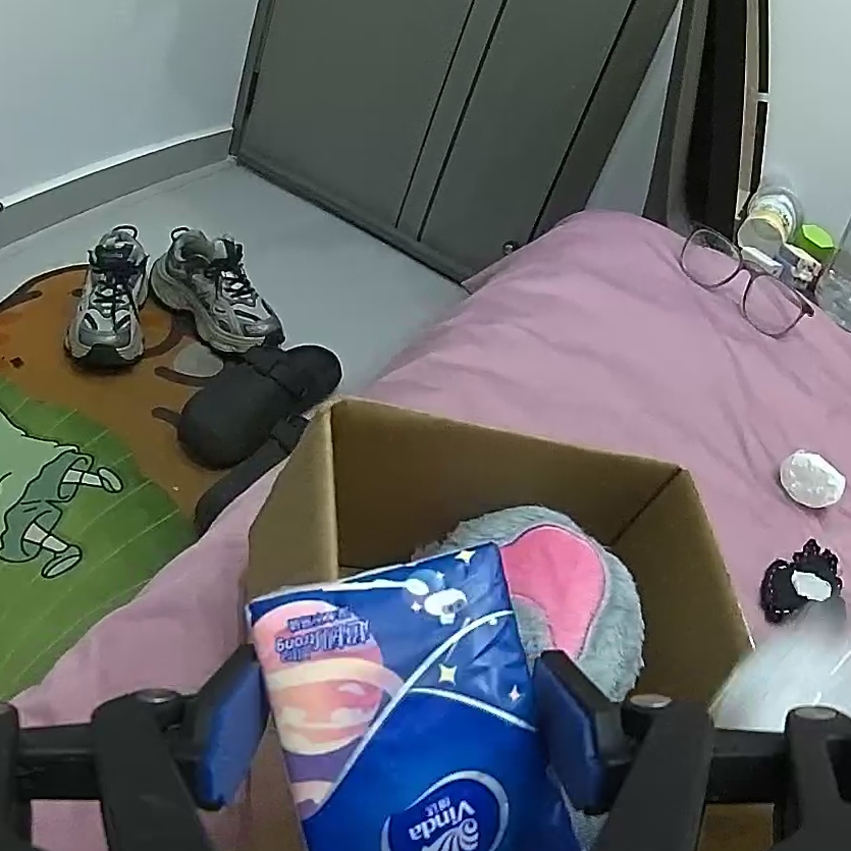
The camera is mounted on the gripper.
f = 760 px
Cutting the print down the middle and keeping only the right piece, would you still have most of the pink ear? yes
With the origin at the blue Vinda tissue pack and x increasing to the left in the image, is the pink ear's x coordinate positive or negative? negative
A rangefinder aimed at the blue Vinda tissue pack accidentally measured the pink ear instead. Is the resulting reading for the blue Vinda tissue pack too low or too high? too high
